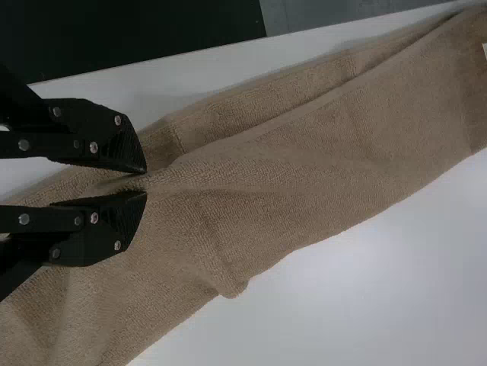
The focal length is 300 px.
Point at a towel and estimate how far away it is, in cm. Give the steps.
Position in the image: (291, 156)
Edge pixels: (198, 102), (281, 258)
Size in the image = √((281 − 198)² + (258 − 102)²) = 177 px
True size ≈ 16.2 cm
Depth = focal length × true size / size in the image = 300 × 16.2 / 177 = 27.5 cm
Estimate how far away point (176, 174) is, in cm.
21.2
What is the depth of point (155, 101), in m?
0.23
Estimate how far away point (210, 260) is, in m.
0.25
